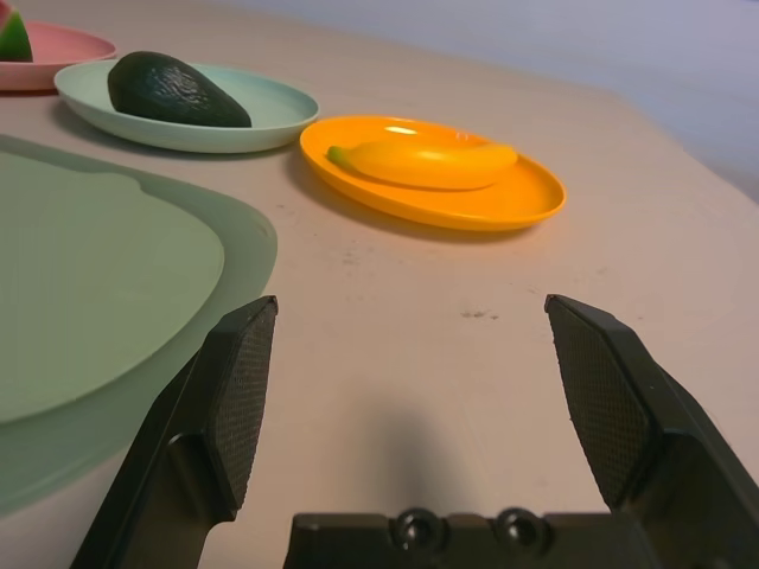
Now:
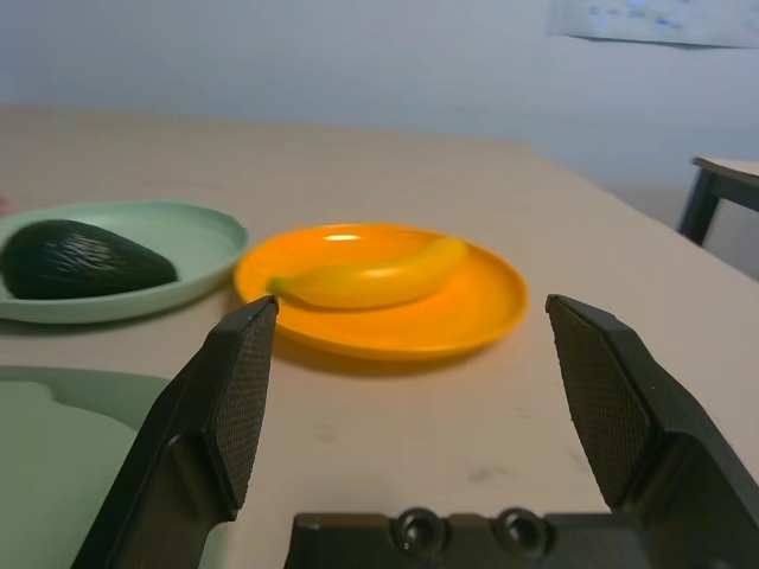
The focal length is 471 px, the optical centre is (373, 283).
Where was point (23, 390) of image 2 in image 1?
[117, 179]
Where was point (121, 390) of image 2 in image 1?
[194, 195]
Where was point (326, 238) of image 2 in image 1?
[387, 128]
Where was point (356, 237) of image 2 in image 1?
[413, 132]
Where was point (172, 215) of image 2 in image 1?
[252, 85]
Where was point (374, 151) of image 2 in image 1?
[451, 75]
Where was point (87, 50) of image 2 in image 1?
out of view
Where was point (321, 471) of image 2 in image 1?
[347, 280]
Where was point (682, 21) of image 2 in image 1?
out of view
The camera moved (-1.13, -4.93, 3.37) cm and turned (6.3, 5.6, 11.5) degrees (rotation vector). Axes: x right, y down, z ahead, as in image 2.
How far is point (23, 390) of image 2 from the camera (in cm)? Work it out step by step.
In image 1: (117, 179)
Lens distortion: small
With the camera's turn undone = (117, 179) rotated by (-6.3, -5.6, -11.5) degrees = (46, 287)
Parallax in y = 287 - 390 = -103 px
Pixels from centre = 287 - 283 = 4 px
Depth = (focal length * move down - pixels from centre * move ahead) / parallax = (471 * (-4.93) - 4 * 3.37) / (-103) = (-2322.03 - 13.48) / (-103) = -2335.51 / (-103) = 22.7 cm
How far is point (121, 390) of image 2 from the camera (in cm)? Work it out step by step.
In image 1: (194, 195)
Lens distortion: small
With the camera's turn undone = (194, 195) rotated by (-6.3, -5.6, -11.5) degrees = (132, 288)
Parallax in y = 288 - 390 = -102 px
Pixels from centre = 288 - 283 = 5 px
Depth = (focal length * move down - pixels from centre * move ahead) / parallax = (471 * (-4.93) - 5 * 3.37) / (-102) = (-2322.03 - 16.85) / (-102) = -2338.88 / (-102) = 22.9 cm
